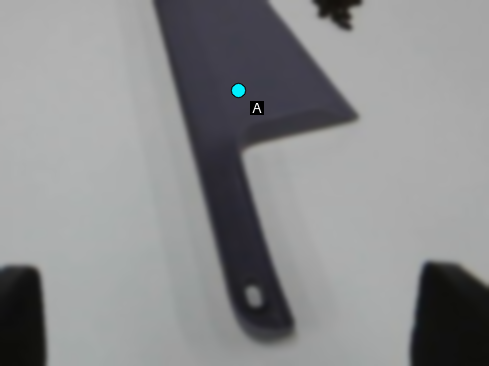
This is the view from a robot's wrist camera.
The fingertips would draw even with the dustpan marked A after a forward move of 38.2 centimeters.
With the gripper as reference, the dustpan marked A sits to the right.
